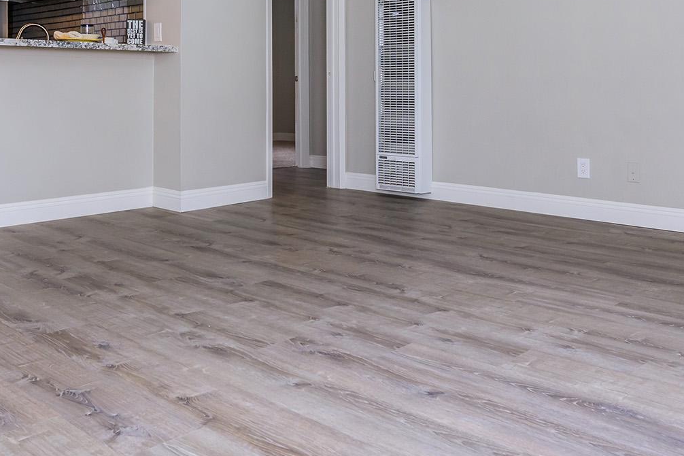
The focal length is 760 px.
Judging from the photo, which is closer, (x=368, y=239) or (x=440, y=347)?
(x=440, y=347)

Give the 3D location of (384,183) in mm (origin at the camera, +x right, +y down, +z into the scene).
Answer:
(312, -363, 5892)

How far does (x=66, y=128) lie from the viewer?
4760mm

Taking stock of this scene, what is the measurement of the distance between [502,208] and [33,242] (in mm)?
3118

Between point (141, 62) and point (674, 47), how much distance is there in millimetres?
3447

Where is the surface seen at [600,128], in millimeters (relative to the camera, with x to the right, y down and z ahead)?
(1633, -661, 4934)

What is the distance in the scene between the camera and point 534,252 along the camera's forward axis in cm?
408

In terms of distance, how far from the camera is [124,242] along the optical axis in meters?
4.15

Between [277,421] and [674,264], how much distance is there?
8.46ft

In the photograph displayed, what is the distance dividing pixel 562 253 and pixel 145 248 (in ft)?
7.10

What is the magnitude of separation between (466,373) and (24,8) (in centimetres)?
628

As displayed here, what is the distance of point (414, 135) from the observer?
5.69 meters

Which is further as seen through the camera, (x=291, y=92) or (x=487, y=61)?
(x=291, y=92)

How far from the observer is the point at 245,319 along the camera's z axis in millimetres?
2851

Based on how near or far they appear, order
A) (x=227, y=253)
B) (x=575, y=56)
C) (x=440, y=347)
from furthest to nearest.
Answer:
(x=575, y=56) > (x=227, y=253) > (x=440, y=347)

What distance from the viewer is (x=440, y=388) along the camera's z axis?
2260 mm

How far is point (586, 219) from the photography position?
16.6ft

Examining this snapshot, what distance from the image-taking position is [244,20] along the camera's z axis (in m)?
5.34

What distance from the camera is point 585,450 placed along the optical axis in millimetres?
1920

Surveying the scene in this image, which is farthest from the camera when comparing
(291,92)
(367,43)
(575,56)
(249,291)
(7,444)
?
(291,92)

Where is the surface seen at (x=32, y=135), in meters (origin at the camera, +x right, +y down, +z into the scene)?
(-1.95, -0.58, 4.60)

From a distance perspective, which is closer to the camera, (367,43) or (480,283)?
(480,283)

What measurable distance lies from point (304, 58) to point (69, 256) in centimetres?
420
